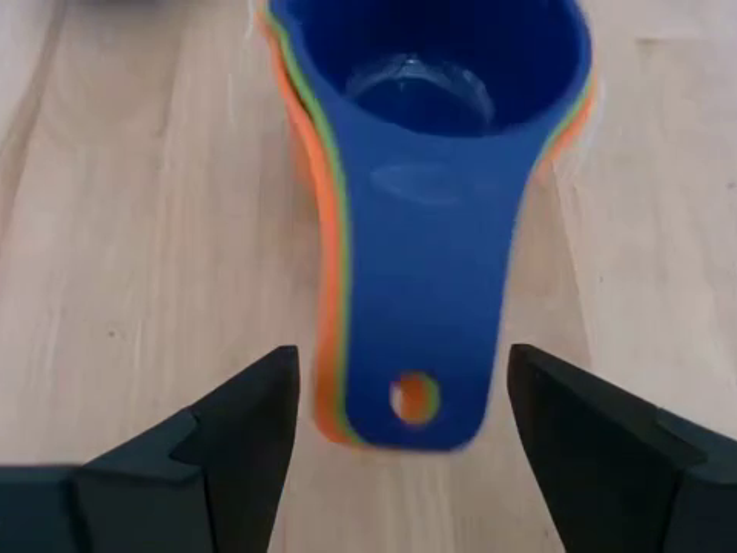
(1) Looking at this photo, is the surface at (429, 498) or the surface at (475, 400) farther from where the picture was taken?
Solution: The surface at (429, 498).
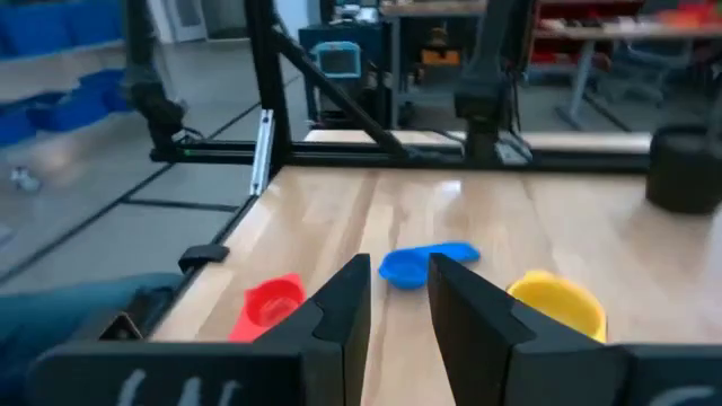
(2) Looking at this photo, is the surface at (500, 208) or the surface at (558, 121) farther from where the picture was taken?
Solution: The surface at (558, 121).
